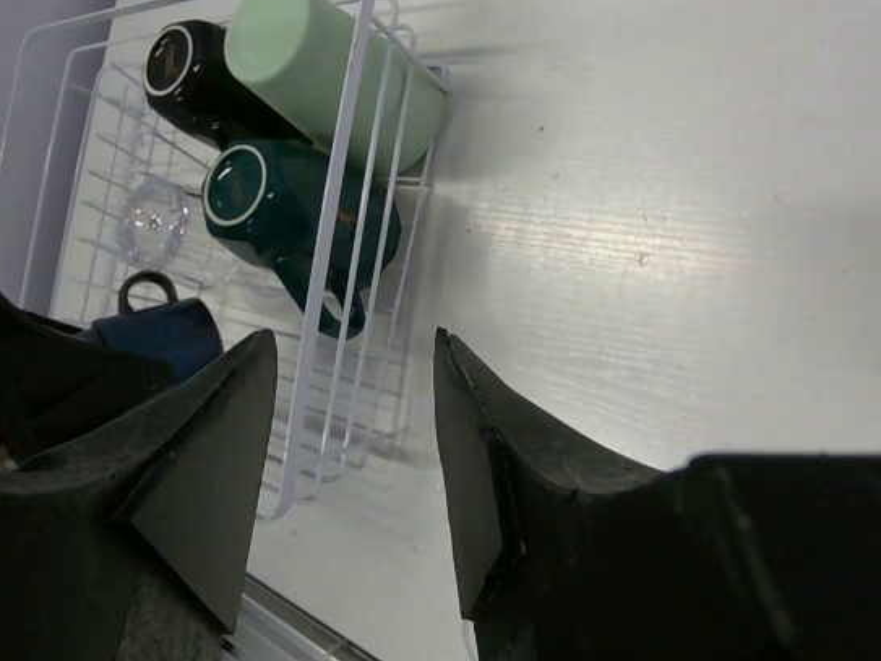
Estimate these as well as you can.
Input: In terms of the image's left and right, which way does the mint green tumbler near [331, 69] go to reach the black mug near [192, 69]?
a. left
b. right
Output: a
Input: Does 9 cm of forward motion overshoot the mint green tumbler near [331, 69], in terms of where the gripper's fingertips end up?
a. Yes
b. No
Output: b
